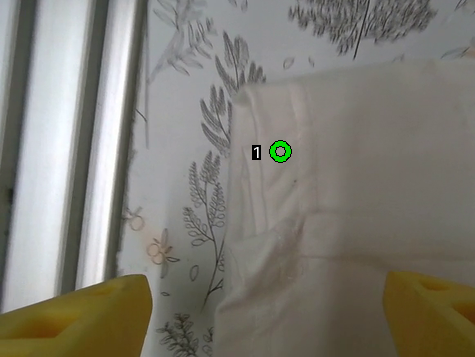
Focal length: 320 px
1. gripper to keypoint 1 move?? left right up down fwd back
right by 1 centimetre, up by 2 centimetres, forward by 5 centimetres
